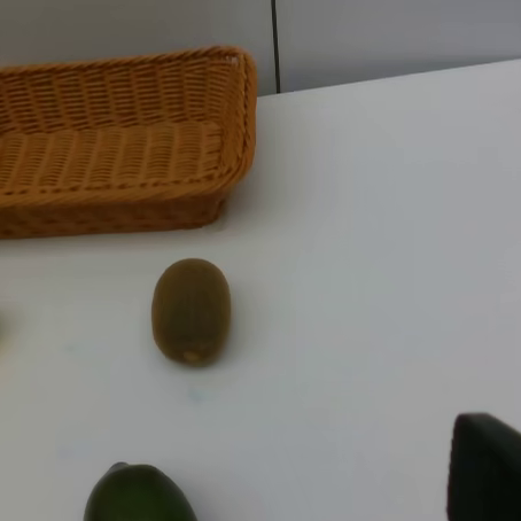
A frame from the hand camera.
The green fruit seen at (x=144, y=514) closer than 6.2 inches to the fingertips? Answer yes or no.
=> no
